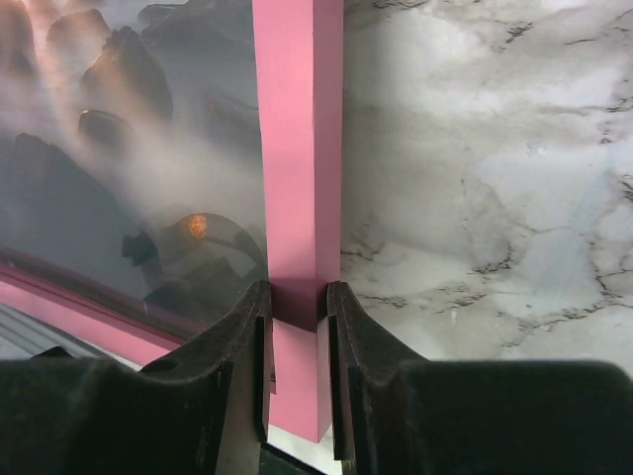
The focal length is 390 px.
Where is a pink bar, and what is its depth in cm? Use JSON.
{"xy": [298, 32], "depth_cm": 11.1}
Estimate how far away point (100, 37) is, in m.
0.19
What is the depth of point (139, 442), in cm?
4.4
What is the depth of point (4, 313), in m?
0.46
